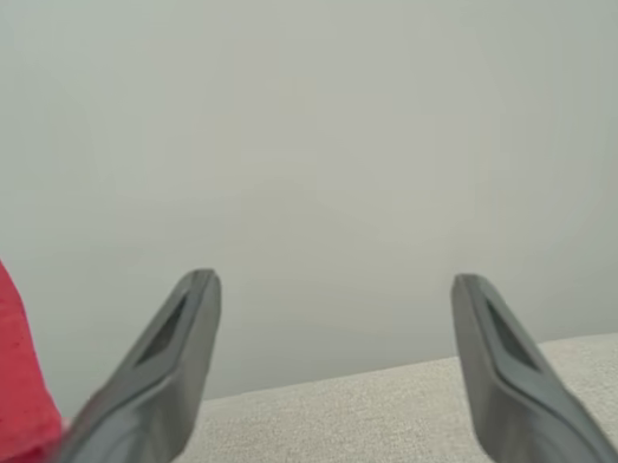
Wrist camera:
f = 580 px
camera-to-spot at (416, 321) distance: 680 millimetres
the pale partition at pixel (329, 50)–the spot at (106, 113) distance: 244 millimetres
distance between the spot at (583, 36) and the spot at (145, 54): 442 millimetres
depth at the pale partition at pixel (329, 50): 589 millimetres
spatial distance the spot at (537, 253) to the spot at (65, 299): 550 millimetres
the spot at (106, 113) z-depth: 617 millimetres
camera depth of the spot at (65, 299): 691 millimetres
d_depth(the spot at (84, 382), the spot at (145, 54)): 126 millimetres
